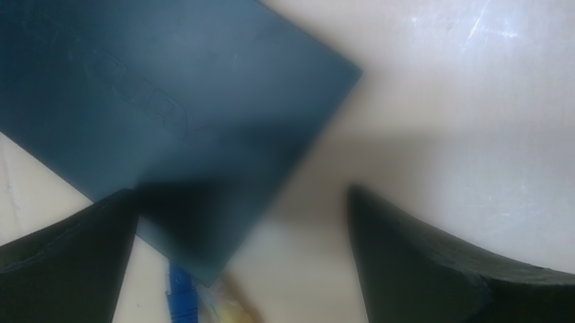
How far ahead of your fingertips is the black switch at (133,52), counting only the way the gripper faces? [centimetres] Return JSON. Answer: {"result_cm": 3.5}
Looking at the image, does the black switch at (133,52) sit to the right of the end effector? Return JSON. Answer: {"result": false}
